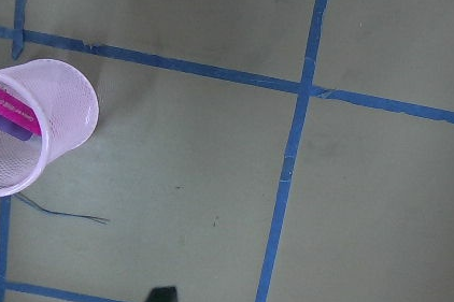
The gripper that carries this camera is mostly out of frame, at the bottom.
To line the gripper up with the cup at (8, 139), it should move 24.5cm left and 1.0cm up.
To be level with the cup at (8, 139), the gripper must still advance 25.3cm.
